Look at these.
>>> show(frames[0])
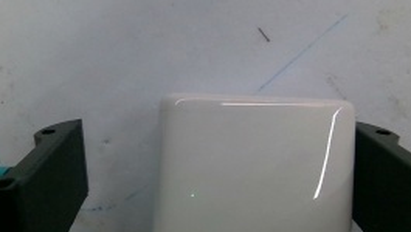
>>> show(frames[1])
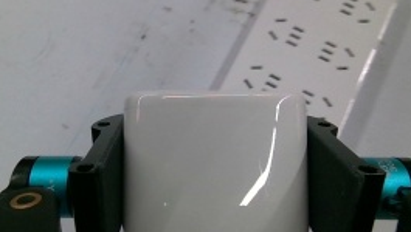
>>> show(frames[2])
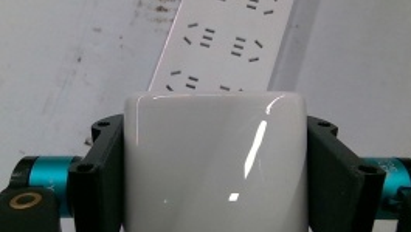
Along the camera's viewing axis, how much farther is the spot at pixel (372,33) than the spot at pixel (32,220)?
Roughly 0.241 m.
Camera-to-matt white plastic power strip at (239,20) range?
0.273 m, roughly.
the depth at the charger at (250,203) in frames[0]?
Around 0.077 m.
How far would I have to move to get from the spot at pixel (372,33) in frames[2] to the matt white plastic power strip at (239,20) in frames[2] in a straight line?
0.121 m or so.
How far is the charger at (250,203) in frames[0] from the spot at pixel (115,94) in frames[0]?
Roughly 0.055 m in a straight line.
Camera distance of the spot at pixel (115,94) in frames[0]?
About 0.105 m.
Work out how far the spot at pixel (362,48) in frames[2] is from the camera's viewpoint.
It's roughly 0.300 m from the lens.
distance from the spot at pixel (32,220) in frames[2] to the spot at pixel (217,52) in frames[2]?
Somewhere around 0.220 m.
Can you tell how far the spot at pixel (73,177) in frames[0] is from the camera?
It's about 0.085 m away.
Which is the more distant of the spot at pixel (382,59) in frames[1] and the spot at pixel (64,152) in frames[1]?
The spot at pixel (382,59) in frames[1] is farther.
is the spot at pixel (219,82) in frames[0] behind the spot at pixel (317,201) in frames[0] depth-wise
Yes.
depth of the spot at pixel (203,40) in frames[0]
The spot at pixel (203,40) in frames[0] sits about 0.107 m away.
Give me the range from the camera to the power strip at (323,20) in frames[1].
Roughly 0.255 m.
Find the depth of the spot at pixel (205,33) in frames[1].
Somewhere near 0.278 m.
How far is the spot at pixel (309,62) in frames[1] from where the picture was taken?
Approximately 0.245 m.
